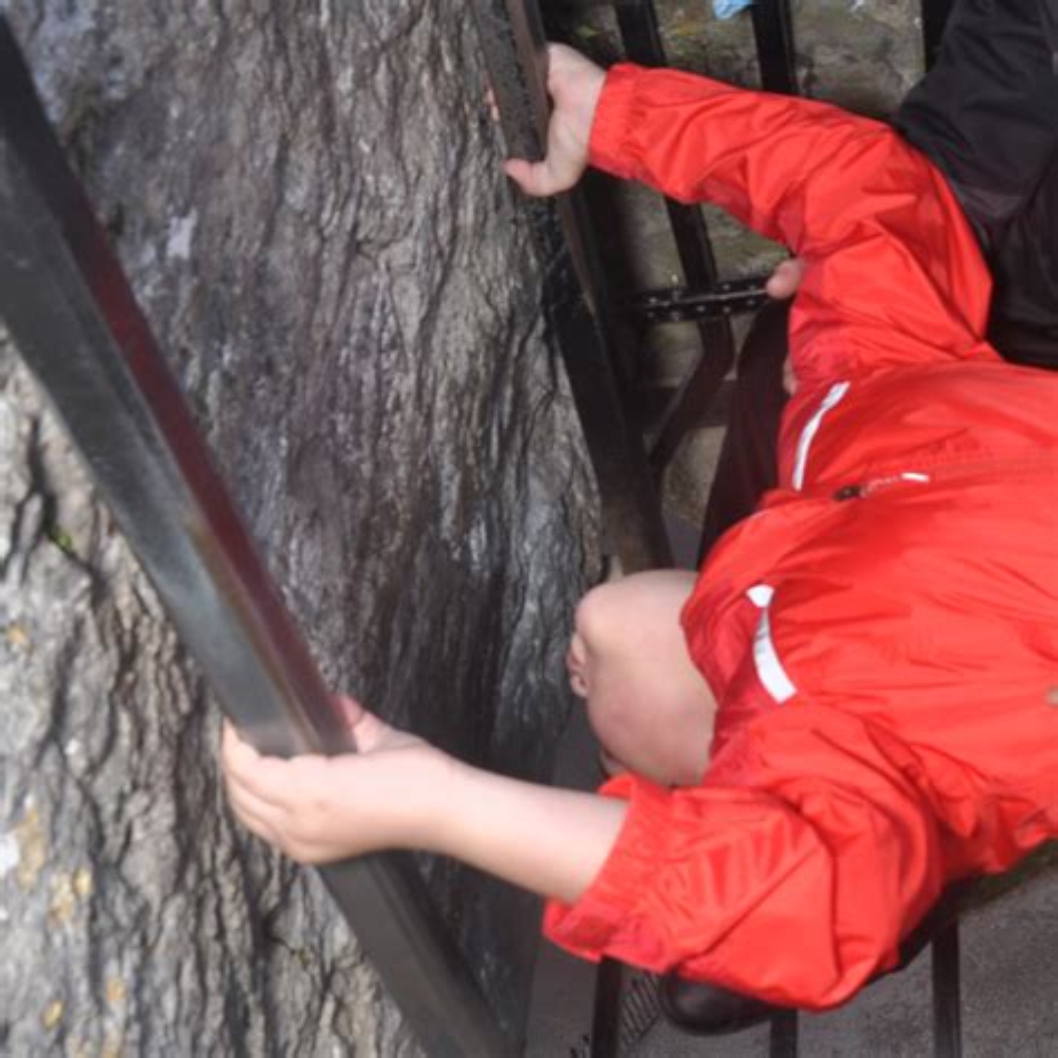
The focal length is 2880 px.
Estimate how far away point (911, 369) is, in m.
2.28
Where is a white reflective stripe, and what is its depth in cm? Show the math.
Position in the image: (766, 648)
Edge pixels: (755, 585), (780, 701)
Apparent size = √((780 − 755)² + (701 − 585)²) = 119 px
True size ≈ 8.5 cm
Distance = focal length × true size / apparent size = 2880 × 8.5 / 119 = 205.7 cm
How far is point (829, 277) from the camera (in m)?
2.35
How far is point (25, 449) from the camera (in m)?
1.74
